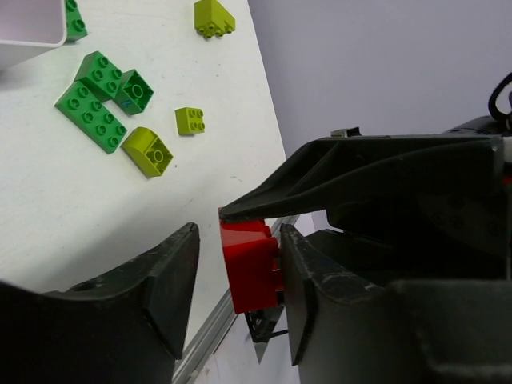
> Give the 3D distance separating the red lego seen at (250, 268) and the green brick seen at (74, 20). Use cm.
approx. 27.1 centimetres
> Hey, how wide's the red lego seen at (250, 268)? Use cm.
approx. 2.3 centimetres
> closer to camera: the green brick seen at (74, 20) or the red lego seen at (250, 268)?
the red lego
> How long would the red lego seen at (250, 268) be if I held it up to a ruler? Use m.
approx. 0.042 metres
